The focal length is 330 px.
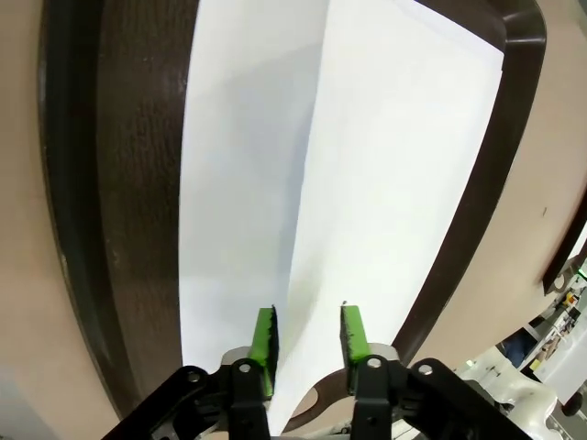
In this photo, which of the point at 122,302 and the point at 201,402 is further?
the point at 122,302

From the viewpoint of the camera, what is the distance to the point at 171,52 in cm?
11.6

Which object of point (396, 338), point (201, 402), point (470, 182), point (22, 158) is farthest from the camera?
point (396, 338)

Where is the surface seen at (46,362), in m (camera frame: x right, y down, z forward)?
(-0.170, 0.097, 0.169)

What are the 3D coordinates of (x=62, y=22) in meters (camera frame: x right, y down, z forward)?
(-0.082, -0.072, 0.081)

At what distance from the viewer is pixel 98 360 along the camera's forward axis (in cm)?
16.1

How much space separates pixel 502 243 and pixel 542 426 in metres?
0.73

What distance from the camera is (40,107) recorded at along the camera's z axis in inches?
3.48

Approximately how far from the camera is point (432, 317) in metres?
0.29

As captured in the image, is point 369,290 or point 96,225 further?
point 369,290

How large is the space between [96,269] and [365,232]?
16.5 cm

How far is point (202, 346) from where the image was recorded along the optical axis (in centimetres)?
20.6

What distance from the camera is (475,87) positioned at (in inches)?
7.57

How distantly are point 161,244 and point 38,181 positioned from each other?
0.07m

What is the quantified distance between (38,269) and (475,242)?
0.31 m

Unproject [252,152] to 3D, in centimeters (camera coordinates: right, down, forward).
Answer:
(-1.9, -3.3, 15.4)

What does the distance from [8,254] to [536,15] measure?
1.187ft

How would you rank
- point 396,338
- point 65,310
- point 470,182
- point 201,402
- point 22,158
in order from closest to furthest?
1. point 201,402
2. point 22,158
3. point 65,310
4. point 470,182
5. point 396,338

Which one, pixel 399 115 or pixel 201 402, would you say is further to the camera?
pixel 399 115

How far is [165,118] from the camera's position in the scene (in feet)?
0.43

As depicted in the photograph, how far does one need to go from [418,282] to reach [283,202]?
0.17 m

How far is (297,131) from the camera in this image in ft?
0.52

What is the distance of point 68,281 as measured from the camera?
0.414 ft
